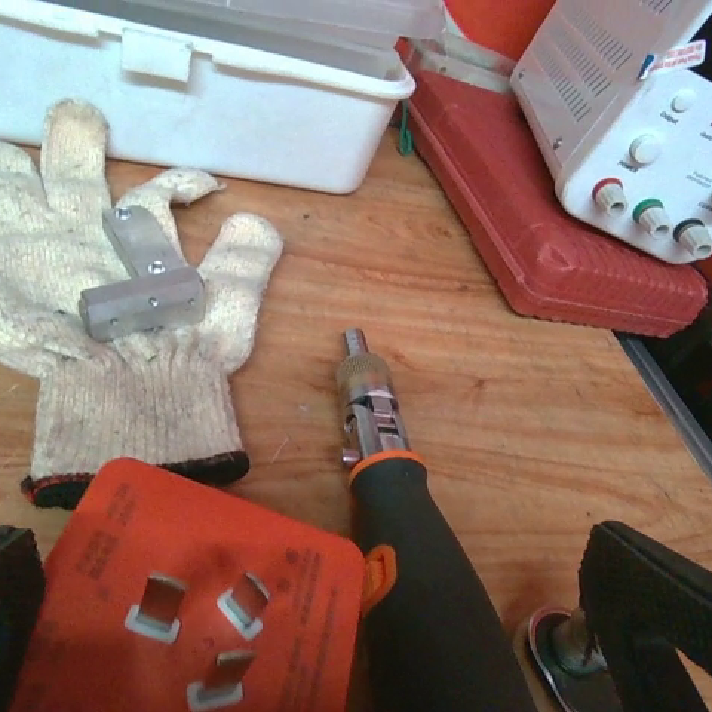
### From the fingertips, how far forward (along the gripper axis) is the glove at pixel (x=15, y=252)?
15.4 cm

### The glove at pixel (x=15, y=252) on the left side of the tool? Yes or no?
yes

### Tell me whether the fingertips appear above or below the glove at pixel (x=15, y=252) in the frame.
below

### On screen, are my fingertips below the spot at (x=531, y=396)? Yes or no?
yes

